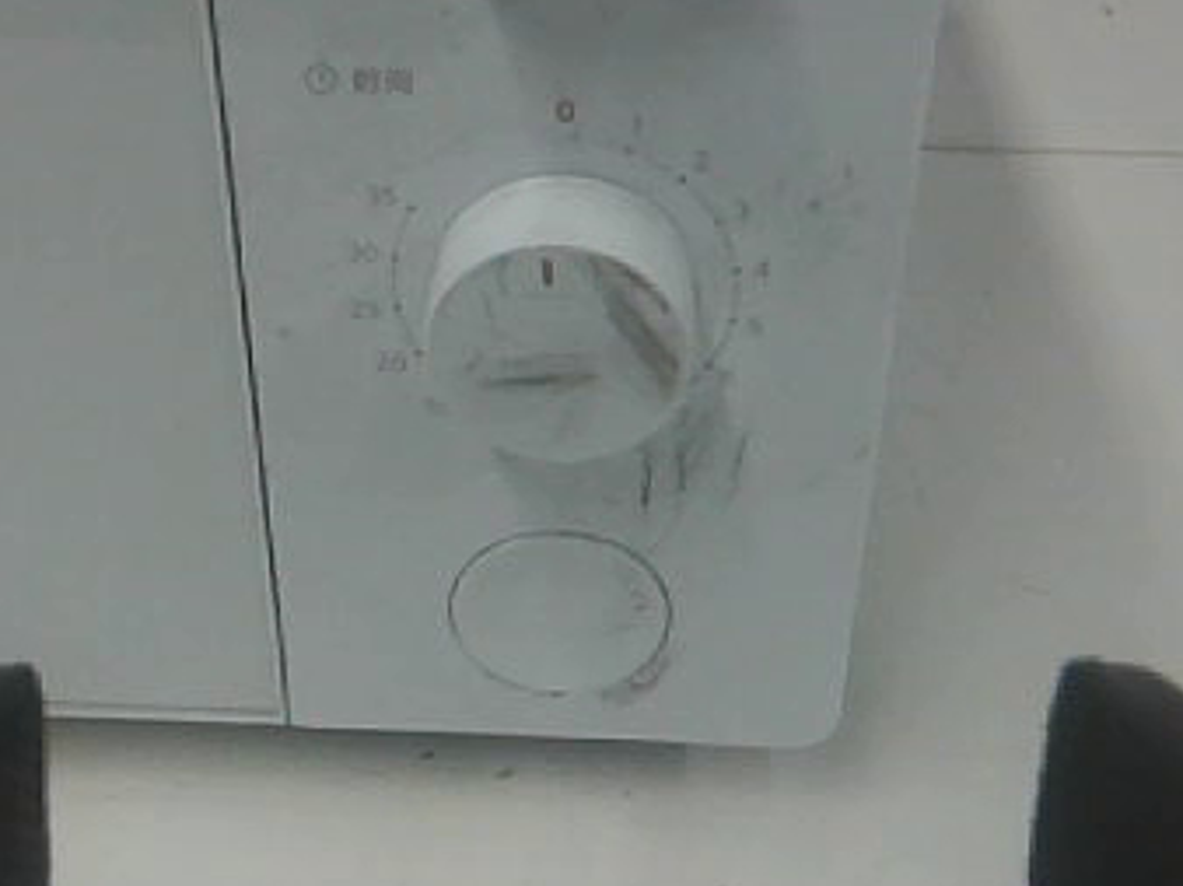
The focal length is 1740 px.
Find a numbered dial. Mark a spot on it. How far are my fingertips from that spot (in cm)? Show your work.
Where the fingertips would meet: pixel (547, 790), depth ≈ 12.0 cm
Numbered dial: pixel (565, 323), depth ≈ 23.0 cm
Ahead = object depth - fingertip depth = 23.0 - 12.0 = 11.0 cm
Right of the fingertips ≈ 0.3 cm
Down from the fingertips ≈ -3.3 cm
Total distance = √(ahead² + right² + down²) = √(11.0² + 0.3² + (-3.3)²) = 11.5 cm
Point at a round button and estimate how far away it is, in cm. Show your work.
Position in the image: (558, 611)
Opposite edges: (453, 614), (670, 614)
Size in the image = 670 - 453 = 217 px
Real size ≈ 3.5 cm
Depth = focal length × real size / size in the image = 1740 × 3.5 / 217 = 28.1 cm
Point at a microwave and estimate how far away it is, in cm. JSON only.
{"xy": [176, 124], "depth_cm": 23.7}
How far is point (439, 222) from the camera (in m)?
0.242
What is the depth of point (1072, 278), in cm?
45.9
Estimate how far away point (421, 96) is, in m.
0.231
